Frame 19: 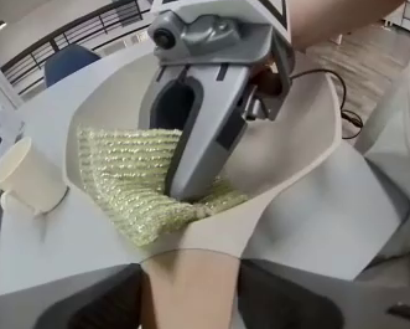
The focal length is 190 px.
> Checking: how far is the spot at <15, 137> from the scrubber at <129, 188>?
57.4 cm
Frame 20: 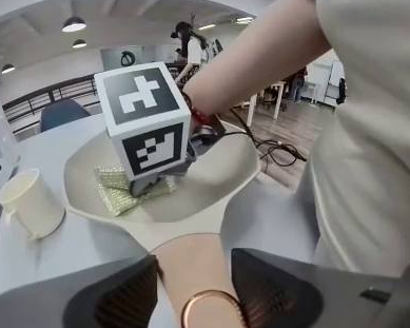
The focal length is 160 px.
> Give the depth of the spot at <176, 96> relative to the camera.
12.8 cm
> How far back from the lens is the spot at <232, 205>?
26.2 cm
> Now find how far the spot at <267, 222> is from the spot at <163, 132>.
20.8 cm
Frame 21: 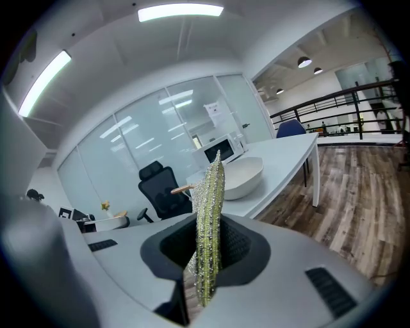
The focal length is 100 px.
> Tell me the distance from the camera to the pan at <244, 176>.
53.7 cm
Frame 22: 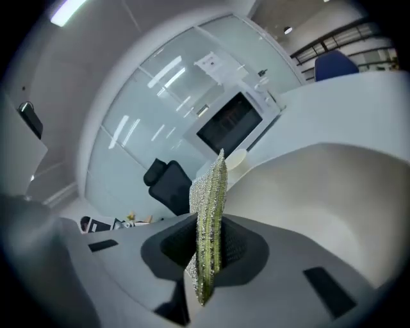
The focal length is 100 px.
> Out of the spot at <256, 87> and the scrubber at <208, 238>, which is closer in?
the scrubber at <208, 238>
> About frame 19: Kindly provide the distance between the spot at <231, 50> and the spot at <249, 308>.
14.3 cm
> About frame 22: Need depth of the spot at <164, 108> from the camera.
112.2 cm
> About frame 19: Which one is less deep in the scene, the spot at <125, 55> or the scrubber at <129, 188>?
the scrubber at <129, 188>
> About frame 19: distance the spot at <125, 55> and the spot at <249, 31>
71.8 cm
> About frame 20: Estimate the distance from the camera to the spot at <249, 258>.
9.0 cm
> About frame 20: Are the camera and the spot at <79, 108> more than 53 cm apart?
yes
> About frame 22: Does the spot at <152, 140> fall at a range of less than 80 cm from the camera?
no
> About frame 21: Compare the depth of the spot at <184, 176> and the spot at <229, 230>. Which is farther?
the spot at <184, 176>
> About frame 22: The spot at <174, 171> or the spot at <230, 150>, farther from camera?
the spot at <174, 171>
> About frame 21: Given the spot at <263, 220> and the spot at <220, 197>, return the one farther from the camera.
the spot at <263, 220>
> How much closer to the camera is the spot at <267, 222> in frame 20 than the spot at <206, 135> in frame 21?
154.5 cm
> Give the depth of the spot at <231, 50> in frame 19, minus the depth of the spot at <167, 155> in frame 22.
-120.9 cm
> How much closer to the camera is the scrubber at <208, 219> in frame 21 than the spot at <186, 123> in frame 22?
113.5 cm
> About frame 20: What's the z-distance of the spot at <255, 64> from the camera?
17.0 cm
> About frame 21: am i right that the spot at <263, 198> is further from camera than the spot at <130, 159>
no
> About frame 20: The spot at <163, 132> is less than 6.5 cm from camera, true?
no
